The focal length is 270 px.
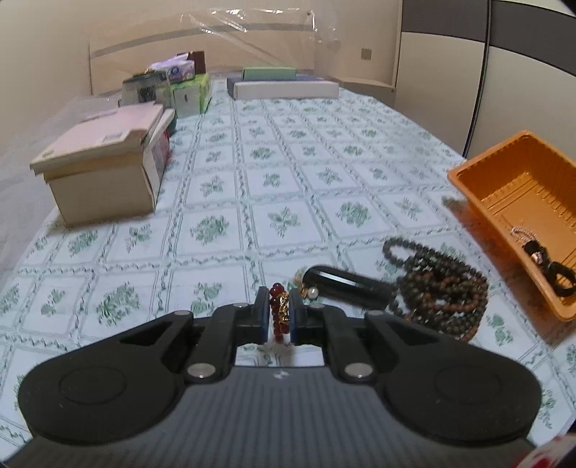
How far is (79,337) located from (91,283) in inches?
2.60

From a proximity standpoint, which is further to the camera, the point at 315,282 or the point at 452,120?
the point at 452,120

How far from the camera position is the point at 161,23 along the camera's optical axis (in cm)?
124.0

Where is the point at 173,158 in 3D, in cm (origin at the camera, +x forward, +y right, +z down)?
(45.4, -19.7, -12.9)

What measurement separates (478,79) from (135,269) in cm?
165.9

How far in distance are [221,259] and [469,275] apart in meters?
0.27

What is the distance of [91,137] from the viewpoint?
0.891 feet

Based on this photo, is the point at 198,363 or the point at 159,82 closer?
the point at 198,363

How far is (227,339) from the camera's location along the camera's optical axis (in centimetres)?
7.5

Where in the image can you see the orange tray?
(468, 187)

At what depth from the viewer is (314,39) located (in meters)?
1.48

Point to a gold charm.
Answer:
(282,307)

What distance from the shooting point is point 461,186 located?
11.77 inches

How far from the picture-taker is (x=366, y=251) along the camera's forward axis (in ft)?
0.87

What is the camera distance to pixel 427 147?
527mm

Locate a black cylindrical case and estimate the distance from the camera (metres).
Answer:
(346, 284), 0.211 metres

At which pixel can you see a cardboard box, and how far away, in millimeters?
(104,176), 275 millimeters

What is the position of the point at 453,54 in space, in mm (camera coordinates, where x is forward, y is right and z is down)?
(1092, 1031, -1034)

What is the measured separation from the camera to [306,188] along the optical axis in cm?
36.1

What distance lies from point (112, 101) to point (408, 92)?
191.2cm
